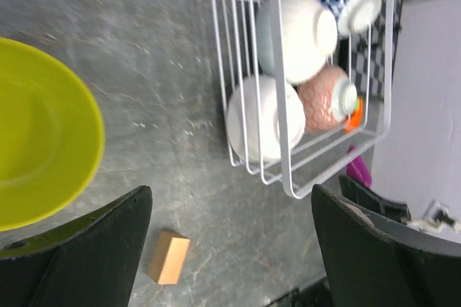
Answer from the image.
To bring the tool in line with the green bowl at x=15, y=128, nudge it left.
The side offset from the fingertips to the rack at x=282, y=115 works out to 0.05 m right.
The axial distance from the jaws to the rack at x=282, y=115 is 0.11 m.
